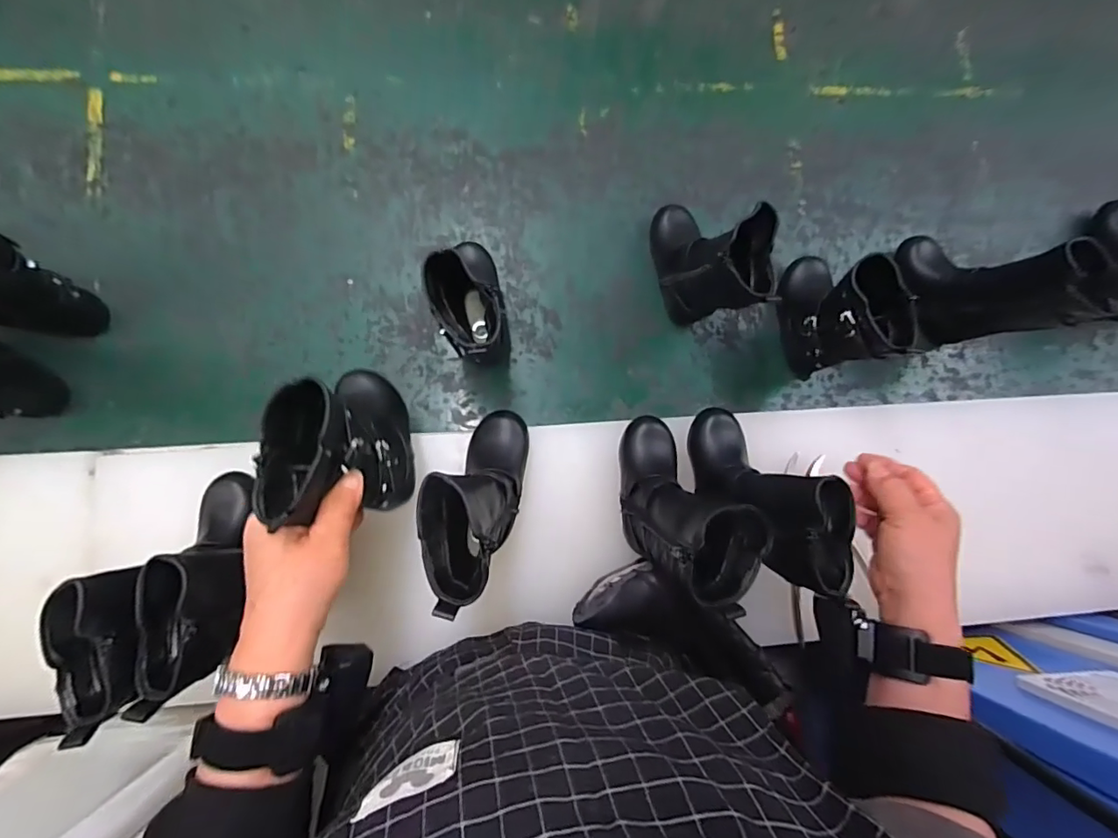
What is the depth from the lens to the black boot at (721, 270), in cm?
52.8
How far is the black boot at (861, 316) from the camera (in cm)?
54.0
